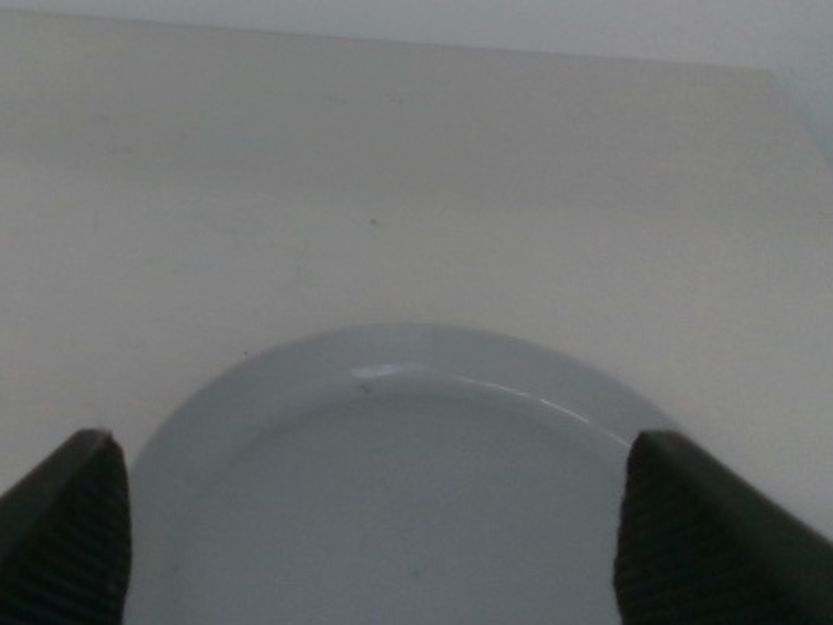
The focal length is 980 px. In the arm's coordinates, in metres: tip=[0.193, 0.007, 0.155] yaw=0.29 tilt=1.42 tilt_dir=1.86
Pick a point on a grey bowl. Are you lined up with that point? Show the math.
Grey bowl: at (393, 474)
Where the gripper would land, going straight down: below the image
Gap right in the image: about 0.016 m
Gap up in the image: about 0.147 m
Image right, in the arm's axes = (cos(yaw), sin(yaw)) = (cos(0.29), sin(0.29)) = (0.958, 0.286)
Image up, in the arm's axes = (-sin(yaw), cos(yaw)) = (-0.286, 0.958)
Move = gap right * image right + gap up * image up = 0.016 * (0.958, 0.286) + 0.147 * (-0.286, 0.958) = (-0.027, 0.145) m
New position = tip + move = (0.193, 0.007) + (-0.027, 0.145) = (0.166, 0.152) m
Length of the move = sqrt((-0.027)^2 + 0.145^2) = 0.147 m
Lined up (within 0.02 m)? 0.147 >= 0.02, so no
